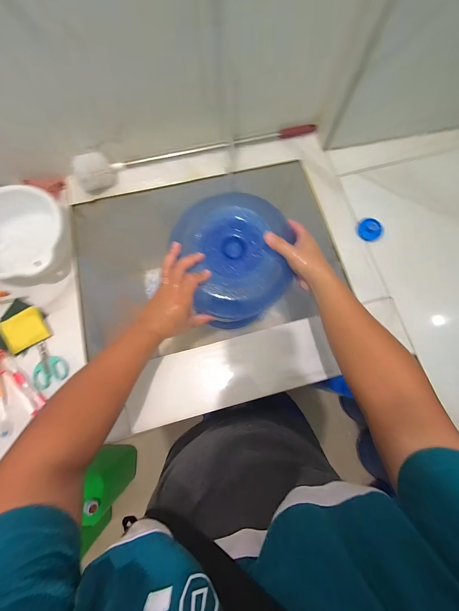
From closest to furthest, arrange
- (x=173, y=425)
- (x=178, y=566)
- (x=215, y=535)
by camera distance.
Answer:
(x=178, y=566)
(x=215, y=535)
(x=173, y=425)

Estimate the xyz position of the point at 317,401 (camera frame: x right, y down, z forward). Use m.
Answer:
(0.436, 0.477, 1.204)

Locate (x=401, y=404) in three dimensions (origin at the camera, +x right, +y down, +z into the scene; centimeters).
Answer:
(20.3, 11.8, 28.7)

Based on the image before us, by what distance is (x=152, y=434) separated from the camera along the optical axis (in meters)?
1.25

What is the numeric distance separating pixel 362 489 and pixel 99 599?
0.802 feet

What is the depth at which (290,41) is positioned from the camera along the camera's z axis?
1.553 ft

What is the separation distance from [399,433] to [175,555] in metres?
0.26

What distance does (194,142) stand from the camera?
59.7cm

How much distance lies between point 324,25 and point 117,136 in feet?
1.50

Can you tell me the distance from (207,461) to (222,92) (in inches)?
28.39

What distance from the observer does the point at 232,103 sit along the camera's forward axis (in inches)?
21.78

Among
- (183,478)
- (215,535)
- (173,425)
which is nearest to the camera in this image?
(215,535)

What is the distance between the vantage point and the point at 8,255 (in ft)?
1.72

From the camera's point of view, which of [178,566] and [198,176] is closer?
[178,566]

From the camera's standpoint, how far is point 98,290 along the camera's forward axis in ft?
1.81

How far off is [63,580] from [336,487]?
0.25 meters

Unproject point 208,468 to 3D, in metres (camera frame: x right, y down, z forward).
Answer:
(-0.028, 0.217, 0.323)

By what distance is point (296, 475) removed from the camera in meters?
0.29

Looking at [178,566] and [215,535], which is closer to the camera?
[178,566]

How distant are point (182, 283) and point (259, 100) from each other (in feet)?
1.53

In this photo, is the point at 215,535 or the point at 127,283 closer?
the point at 215,535

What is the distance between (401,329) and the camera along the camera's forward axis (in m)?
0.51

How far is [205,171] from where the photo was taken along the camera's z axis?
2.089 feet
